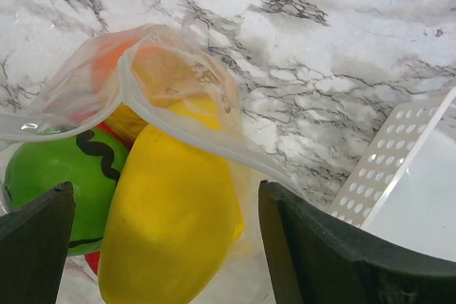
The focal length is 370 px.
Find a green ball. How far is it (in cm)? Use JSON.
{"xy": [89, 159], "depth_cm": 20.5}
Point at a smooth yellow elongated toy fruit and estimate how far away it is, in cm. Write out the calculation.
Location: (174, 218)
Edges: (110, 210), (222, 261)
Size in pixels = √((222 - 110)² + (261 - 210)²) = 123 px
Physical size ≈ 5.7 cm
Depth = focal length × physical size / size in pixels = 370 × 5.7 / 123 = 17.1 cm
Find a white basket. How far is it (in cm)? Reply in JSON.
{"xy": [412, 192], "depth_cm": 34.3}
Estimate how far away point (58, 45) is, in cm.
34.1
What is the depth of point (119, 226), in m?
0.168
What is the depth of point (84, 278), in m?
0.353
